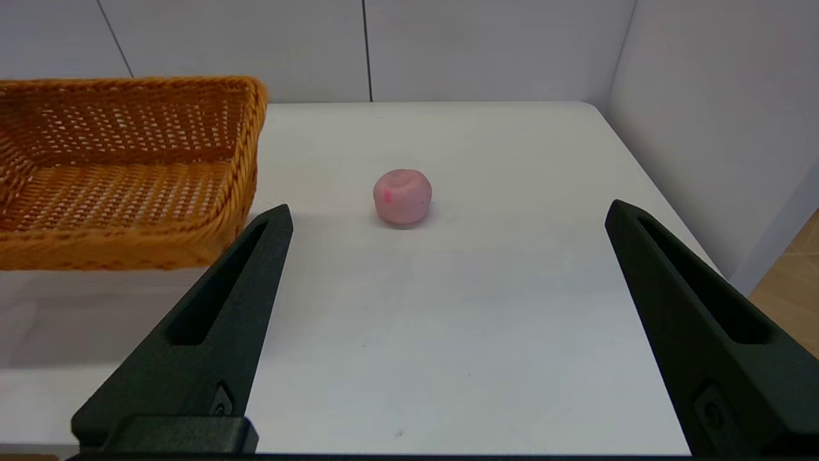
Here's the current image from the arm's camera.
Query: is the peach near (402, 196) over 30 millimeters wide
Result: yep
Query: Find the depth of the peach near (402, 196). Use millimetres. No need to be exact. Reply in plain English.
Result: 401 millimeters or so.
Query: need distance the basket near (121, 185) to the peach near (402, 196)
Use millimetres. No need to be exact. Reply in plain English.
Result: Somewhere around 281 millimeters.
